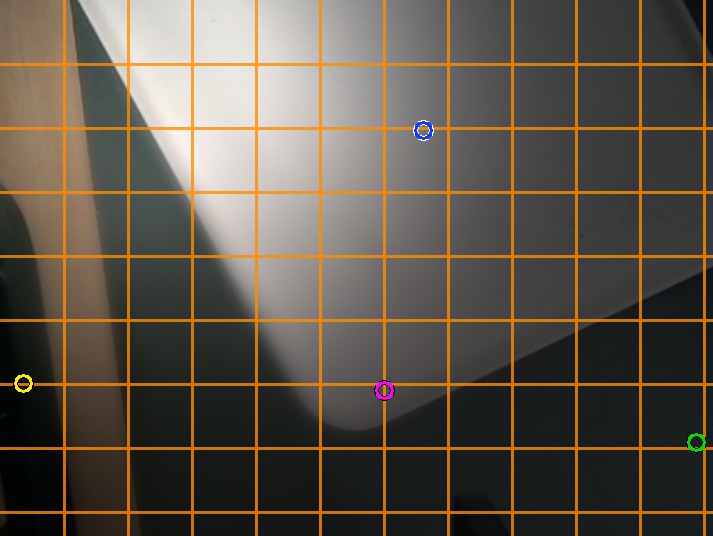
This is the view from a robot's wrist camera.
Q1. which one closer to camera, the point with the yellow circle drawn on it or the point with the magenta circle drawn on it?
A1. the point with the yellow circle drawn on it

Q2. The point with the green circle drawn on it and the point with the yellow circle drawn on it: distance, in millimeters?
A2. 366 mm

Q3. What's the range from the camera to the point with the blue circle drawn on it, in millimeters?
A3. 363 mm

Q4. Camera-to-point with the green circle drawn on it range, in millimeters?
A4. 373 mm

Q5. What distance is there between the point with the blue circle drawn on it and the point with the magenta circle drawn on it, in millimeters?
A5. 148 mm

